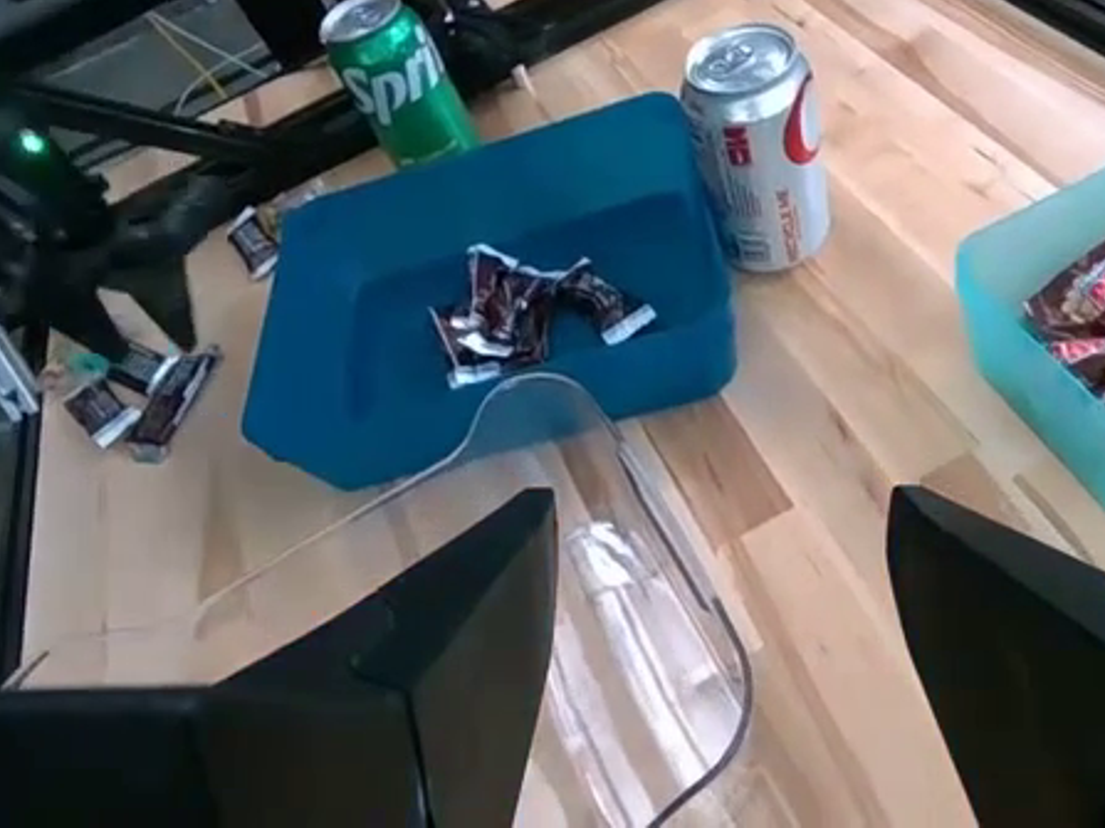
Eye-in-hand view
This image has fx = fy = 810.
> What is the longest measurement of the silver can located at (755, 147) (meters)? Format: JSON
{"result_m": 0.126}
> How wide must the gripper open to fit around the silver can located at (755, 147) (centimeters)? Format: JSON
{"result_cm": 5.9}
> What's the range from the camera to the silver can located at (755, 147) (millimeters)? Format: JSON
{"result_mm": 382}
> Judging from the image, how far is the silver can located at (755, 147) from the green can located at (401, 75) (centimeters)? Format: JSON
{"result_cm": 26.1}
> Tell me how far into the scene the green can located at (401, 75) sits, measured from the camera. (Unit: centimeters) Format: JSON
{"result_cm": 51.1}
